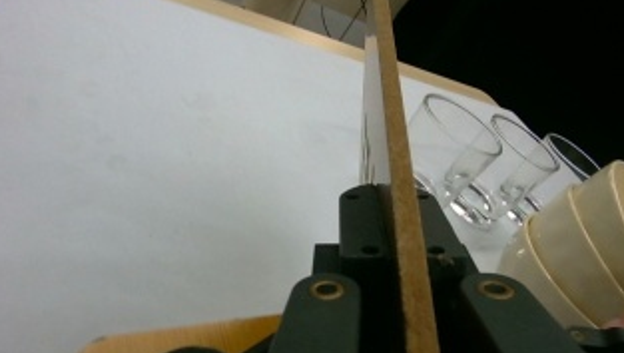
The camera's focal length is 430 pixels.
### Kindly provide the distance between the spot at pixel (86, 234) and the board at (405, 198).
7.5 inches

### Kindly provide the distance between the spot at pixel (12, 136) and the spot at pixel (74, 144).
1.1 inches

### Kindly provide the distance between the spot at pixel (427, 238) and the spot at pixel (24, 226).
7.9 inches

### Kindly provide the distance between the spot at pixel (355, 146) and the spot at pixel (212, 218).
7.1 inches

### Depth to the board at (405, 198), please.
3.2 inches

